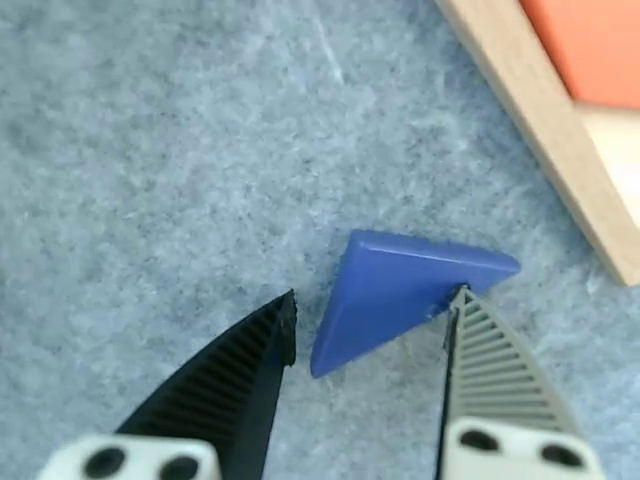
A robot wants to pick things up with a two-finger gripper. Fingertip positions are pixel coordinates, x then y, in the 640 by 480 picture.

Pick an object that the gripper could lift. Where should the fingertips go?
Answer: [[309, 227], [449, 319]]

